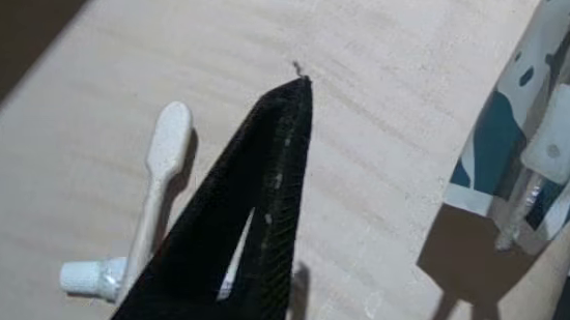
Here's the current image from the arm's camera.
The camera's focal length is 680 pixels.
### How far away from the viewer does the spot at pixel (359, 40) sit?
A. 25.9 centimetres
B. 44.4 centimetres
A. 25.9 centimetres

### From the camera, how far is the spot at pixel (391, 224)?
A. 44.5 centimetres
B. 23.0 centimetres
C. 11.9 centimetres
B. 23.0 centimetres

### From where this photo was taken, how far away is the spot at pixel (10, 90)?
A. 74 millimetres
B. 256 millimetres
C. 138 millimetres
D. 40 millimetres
B. 256 millimetres

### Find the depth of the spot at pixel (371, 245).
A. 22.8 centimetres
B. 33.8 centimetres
A. 22.8 centimetres

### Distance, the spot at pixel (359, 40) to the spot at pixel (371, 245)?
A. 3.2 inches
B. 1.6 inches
A. 3.2 inches

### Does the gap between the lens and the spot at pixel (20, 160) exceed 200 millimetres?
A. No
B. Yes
B. Yes

